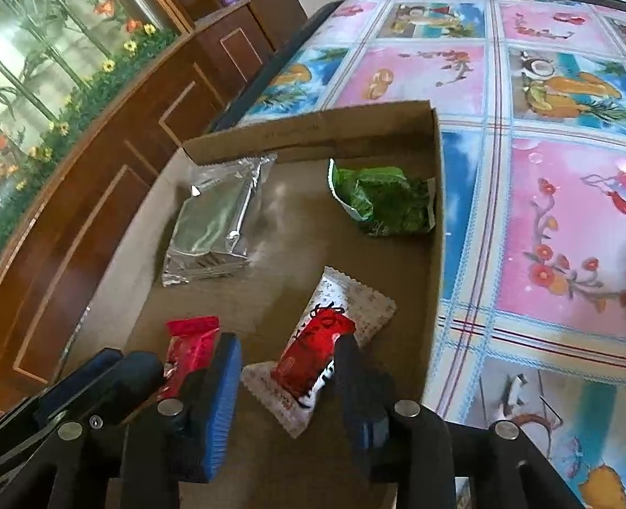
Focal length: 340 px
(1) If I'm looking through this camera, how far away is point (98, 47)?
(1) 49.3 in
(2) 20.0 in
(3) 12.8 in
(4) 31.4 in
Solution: (4)
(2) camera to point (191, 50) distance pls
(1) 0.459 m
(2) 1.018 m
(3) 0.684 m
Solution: (2)
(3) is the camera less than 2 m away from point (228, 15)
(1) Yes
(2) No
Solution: (1)
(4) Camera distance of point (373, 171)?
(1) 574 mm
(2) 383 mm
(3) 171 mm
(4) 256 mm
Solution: (3)
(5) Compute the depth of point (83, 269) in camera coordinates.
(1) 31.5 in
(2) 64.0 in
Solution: (1)
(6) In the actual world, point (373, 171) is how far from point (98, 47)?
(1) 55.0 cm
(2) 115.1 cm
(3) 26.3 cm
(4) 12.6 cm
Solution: (2)
